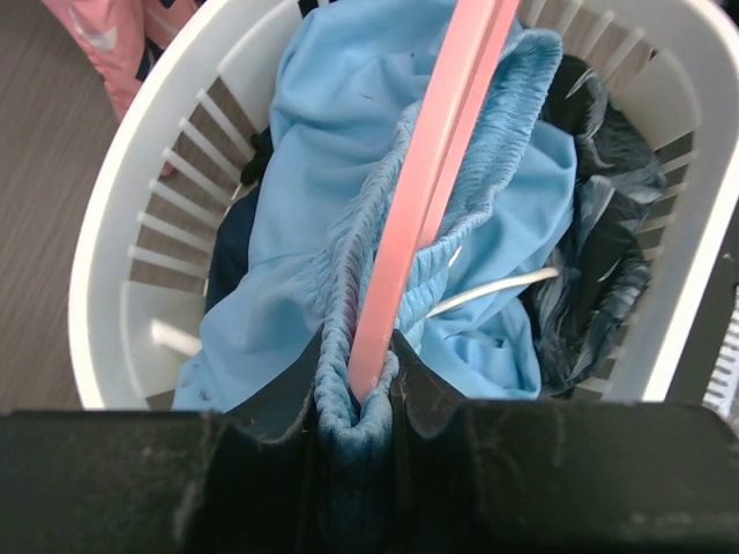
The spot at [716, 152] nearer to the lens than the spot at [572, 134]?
Yep.
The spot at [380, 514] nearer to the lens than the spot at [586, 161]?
Yep.
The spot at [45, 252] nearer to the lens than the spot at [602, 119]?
Nope.
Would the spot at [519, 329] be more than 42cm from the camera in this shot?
Nope.
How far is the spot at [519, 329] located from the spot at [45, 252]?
42.0cm.
